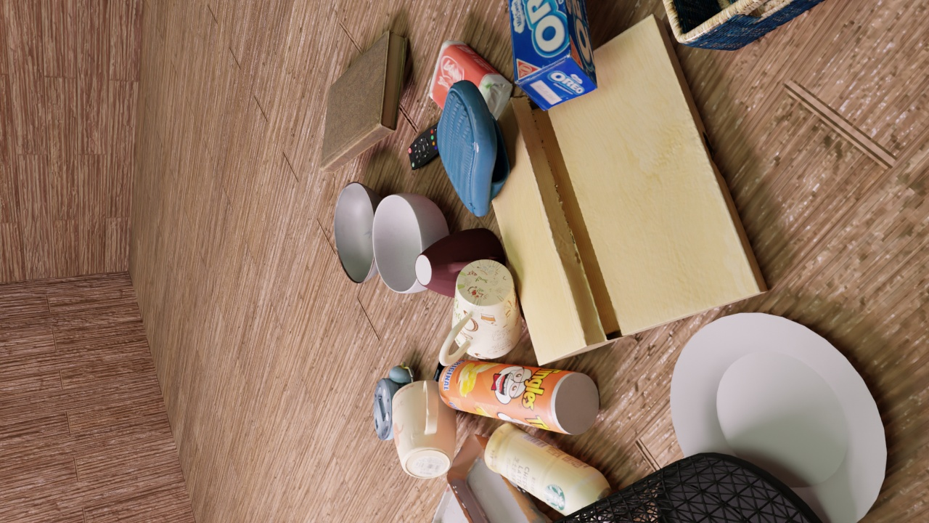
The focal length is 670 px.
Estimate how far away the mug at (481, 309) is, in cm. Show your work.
Edges: (485, 259), (485, 359)
Real size ≈ 10.7 cm
Size in pixels = 359 - 259 = 100 px
Distance = focal length × real size / size in pixels = 670 × 10.7 / 100 = 71.7 cm
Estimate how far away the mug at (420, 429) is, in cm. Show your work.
Edges: (424, 380), (423, 479)
Real size ≈ 12.6 cm
Size in pixels = √((424 - 423)² + (479 - 380)²) = 99 px
Distance = focal length × real size / size in pixels = 670 × 12.6 / 99 = 85.3 cm
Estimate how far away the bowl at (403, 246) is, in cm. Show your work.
Edges: (410, 193), (410, 293)
Real size ≈ 13.3 cm
Size in pixels = 293 - 193 = 100 px
Distance = focal length × real size / size in pixels = 670 × 13.3 / 100 = 89.1 cm
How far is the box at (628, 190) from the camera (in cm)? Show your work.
Edges: (601, 46), (690, 316)
Real size ≈ 26.6 cm
Size in pixels = √((690 - 601)² + (316 - 46)²) = 284 px
Distance = focal length × real size / size in pixels = 670 × 26.6 / 284 = 62.8 cm
